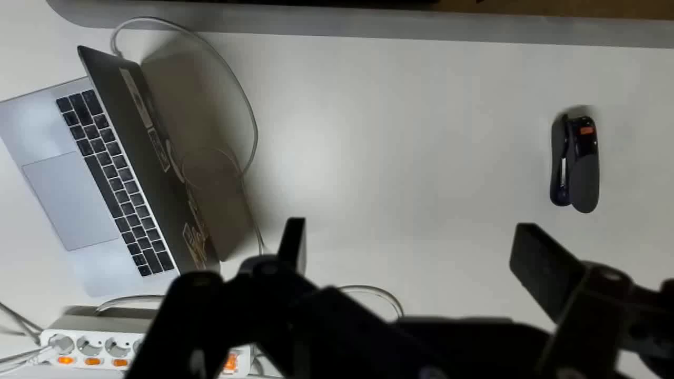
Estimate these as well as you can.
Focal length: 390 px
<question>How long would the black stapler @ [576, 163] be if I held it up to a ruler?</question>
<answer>12.1 centimetres.</answer>
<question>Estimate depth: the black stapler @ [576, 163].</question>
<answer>It's 49.9 centimetres away.</answer>
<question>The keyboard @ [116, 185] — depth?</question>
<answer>Somewhere near 54.4 centimetres.</answer>
